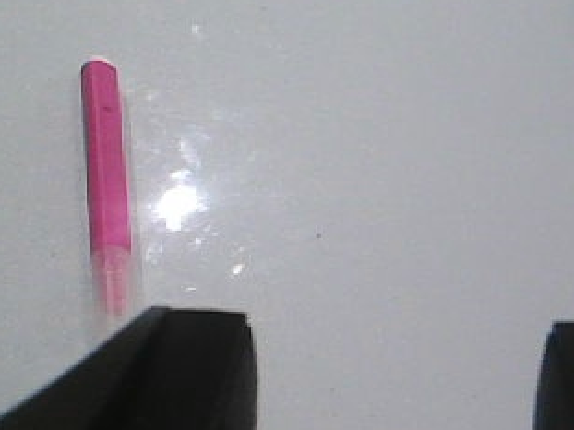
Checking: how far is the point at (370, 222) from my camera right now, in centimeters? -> That's 37.4 cm.
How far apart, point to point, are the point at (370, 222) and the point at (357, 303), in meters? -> That's roughly 0.036 m.
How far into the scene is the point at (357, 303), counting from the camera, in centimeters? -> Roughly 35.7 cm.
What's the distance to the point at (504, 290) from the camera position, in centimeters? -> The point at (504, 290) sits about 35.3 cm away.
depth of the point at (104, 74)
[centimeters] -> 41.1 cm or so.
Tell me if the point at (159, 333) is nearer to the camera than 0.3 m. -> Yep.
